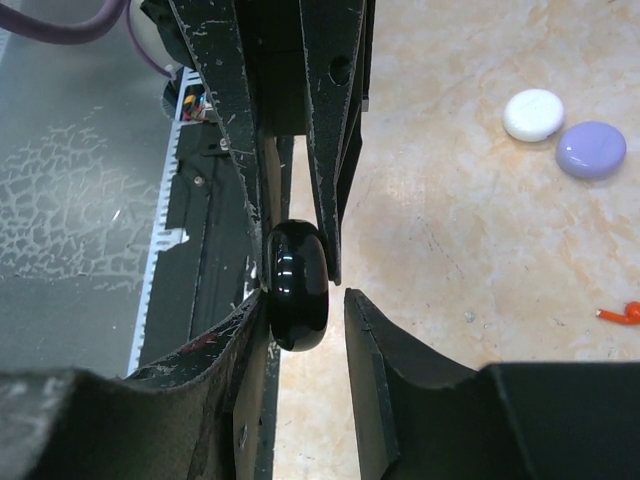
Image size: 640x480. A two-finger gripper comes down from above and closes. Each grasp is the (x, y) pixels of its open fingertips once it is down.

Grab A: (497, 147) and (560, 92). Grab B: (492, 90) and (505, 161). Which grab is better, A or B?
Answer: A

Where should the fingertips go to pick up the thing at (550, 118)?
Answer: [[508, 158], [551, 84]]

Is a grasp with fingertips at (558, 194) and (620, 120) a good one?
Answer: Yes

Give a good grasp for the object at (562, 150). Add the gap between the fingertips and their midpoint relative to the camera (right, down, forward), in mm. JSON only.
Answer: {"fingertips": [[554, 188], [614, 121]], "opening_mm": 80, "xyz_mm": [226, -76, 331]}

